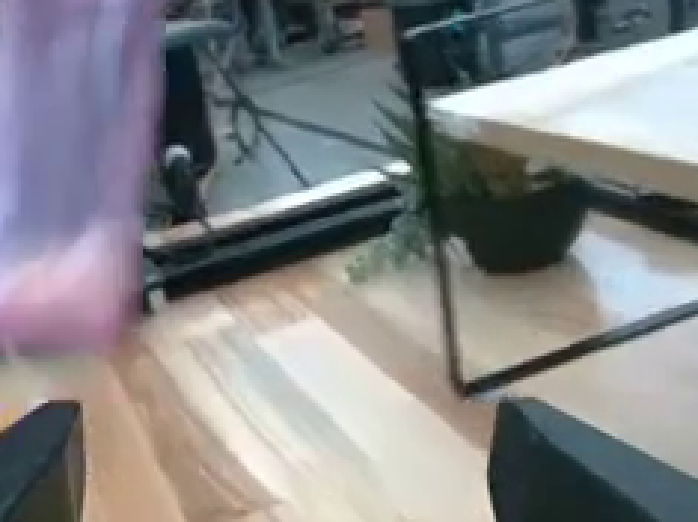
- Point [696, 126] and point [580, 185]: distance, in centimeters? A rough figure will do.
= 28
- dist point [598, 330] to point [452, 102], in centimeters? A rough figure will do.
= 17
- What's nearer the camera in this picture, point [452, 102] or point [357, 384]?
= point [452, 102]
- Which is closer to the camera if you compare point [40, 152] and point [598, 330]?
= point [40, 152]
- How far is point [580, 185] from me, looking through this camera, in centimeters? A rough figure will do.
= 62
